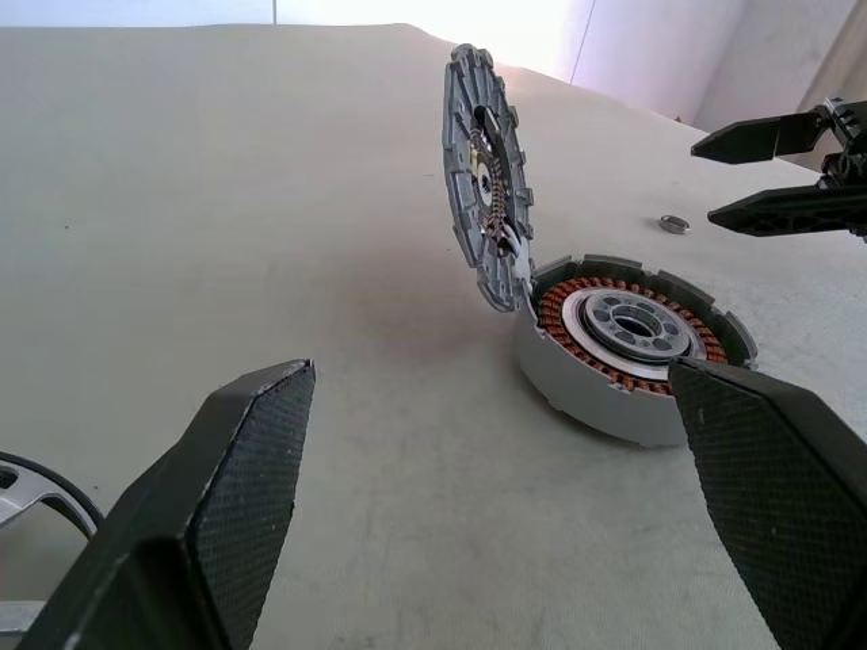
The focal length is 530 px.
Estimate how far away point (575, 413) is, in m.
0.202
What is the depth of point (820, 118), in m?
0.308
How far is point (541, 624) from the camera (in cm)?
14.2
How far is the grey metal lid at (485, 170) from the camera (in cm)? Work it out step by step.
True size ≈ 9.0 cm
Opposite edges: (468, 45), (506, 311)
Size in the image = sqrt((506 - 468)^2 + (311 - 45)^2) = 269 px
Distance = focal length * true size / size in the image = 530 * 9.0 / 269 = 17.7 cm
